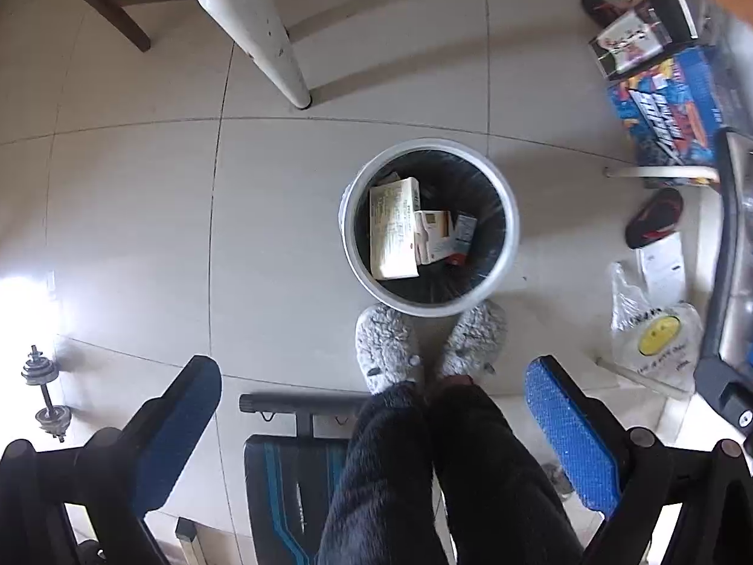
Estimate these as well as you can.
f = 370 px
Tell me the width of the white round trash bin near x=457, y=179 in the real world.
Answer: 25.1cm
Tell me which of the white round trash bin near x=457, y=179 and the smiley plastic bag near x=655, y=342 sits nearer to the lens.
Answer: the white round trash bin
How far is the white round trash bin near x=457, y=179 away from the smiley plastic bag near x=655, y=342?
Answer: 66.8cm
